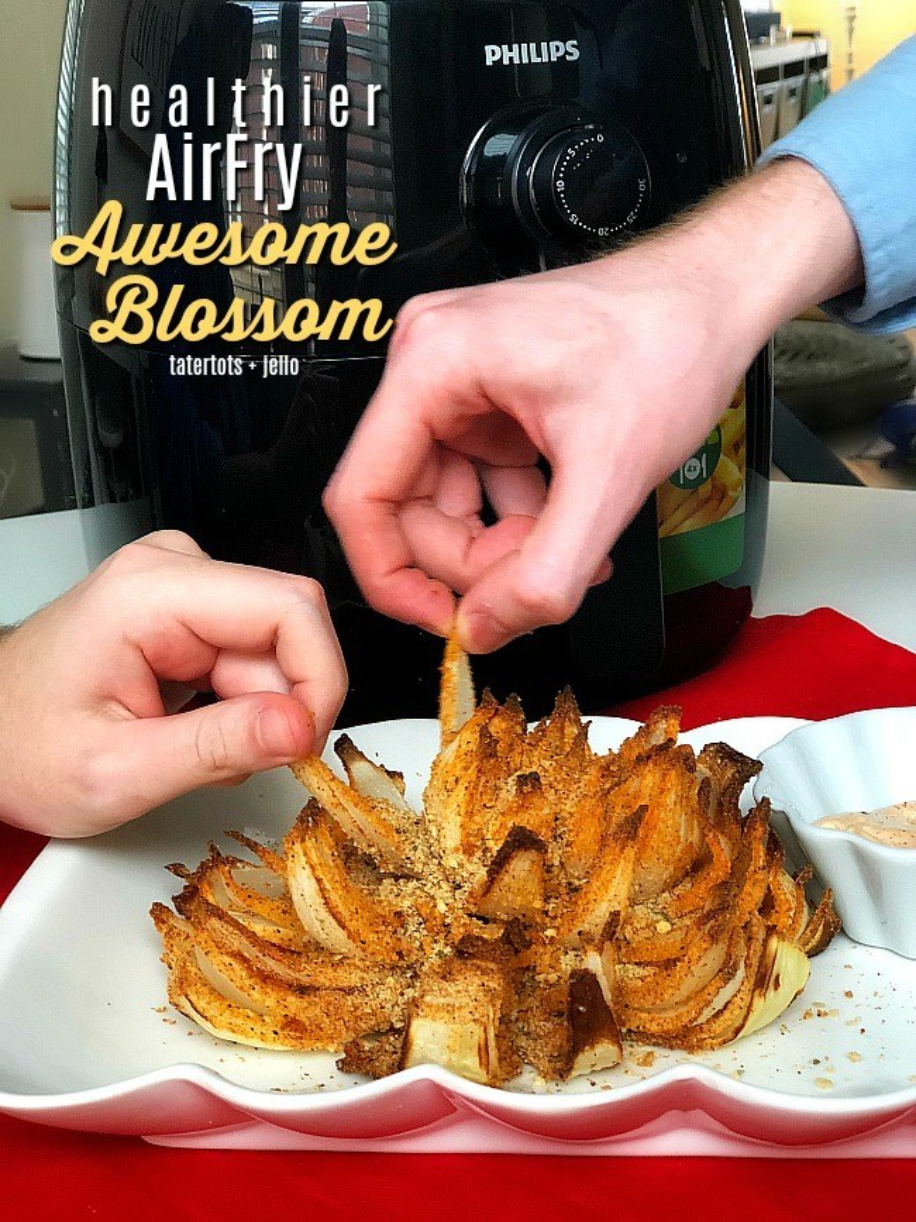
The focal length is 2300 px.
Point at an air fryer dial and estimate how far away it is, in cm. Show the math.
Position in the image: (553, 182)
Edges: (462, 186), (648, 176)
Apparent size = sqrt((648 - 462)^2 + (186 - 176)^2) = 186 px
Physical size ≈ 6.7 cm
Depth = focal length * physical size / apparent size = 2300 * 6.7 / 186 = 82.8 cm
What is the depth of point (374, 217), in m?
0.82
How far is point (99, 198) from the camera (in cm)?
84.4
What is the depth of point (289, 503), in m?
0.85
